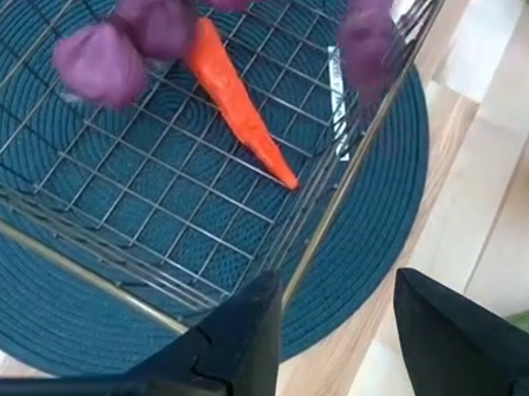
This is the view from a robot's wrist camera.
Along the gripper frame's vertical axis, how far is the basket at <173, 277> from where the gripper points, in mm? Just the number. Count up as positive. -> -89
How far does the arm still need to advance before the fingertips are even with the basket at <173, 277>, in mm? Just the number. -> 171
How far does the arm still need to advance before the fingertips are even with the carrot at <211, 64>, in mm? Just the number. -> 230
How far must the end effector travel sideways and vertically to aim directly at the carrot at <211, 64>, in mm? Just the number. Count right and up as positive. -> -70, 46
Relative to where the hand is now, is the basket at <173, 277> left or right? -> left
